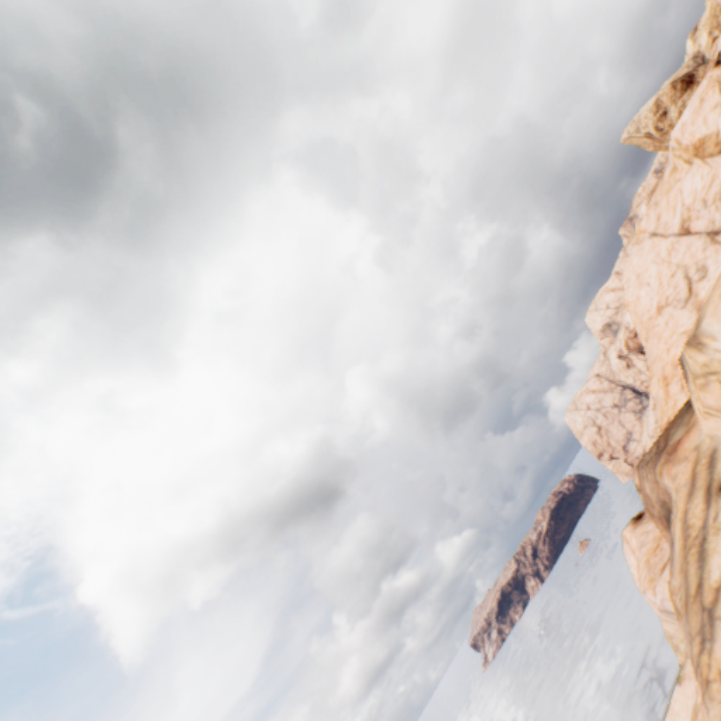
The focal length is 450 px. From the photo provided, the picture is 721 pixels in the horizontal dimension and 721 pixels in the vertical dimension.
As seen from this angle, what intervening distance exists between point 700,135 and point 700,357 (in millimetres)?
13451

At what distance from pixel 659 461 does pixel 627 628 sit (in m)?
86.0

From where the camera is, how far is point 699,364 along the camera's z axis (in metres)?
9.04

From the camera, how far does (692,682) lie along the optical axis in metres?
14.5

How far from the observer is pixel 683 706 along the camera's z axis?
1457cm

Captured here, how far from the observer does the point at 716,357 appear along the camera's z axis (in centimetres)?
860

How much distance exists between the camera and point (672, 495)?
36.9 feet

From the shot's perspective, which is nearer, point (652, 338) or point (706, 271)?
point (706, 271)

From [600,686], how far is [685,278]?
8305 cm

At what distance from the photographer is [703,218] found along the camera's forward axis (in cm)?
1851

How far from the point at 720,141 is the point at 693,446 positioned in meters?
12.6

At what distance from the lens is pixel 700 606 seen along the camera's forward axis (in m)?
8.37

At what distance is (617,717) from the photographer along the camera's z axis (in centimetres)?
6076

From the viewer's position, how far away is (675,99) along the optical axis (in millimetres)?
78466

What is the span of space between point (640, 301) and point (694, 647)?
18155mm

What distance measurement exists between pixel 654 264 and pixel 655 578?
15.7m

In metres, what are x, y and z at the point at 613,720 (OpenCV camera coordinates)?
(37.14, 52.30, 61.42)

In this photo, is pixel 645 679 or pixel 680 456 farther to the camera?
pixel 645 679

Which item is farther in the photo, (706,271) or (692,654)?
(706,271)

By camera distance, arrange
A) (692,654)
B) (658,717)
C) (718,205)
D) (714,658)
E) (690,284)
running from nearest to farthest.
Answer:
(714,658) → (692,654) → (718,205) → (690,284) → (658,717)

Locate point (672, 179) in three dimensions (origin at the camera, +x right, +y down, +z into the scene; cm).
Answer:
(1458, -828, 2054)

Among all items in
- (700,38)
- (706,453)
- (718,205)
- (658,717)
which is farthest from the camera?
(700,38)

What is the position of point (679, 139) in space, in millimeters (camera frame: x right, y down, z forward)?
(13197, -8940, 18244)
